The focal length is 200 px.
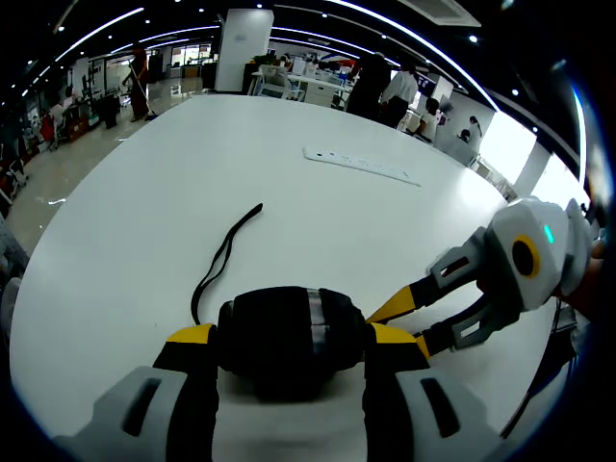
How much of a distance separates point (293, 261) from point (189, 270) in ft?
0.339

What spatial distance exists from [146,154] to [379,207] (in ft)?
1.424

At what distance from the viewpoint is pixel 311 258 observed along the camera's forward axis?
0.210m

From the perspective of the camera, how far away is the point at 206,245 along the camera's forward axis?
0.191m

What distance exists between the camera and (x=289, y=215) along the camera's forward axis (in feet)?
0.812

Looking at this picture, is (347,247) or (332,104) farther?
(332,104)

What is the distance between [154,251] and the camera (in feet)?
0.555

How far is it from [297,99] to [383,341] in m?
3.276

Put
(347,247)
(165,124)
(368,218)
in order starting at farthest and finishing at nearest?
(165,124), (368,218), (347,247)

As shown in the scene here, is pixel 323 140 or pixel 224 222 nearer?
pixel 224 222

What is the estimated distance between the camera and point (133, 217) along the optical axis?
18.8cm

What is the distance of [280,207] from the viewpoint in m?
0.253

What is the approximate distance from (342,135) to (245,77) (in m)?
4.804

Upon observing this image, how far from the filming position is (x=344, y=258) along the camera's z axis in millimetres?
219

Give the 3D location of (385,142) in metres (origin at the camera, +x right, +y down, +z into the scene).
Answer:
(0.289, -0.307, 0.596)

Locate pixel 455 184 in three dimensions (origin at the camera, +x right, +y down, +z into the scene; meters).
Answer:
(0.566, -0.179, 0.562)

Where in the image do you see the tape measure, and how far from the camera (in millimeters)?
[284,332], 75 millimeters

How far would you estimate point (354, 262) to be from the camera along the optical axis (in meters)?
0.219
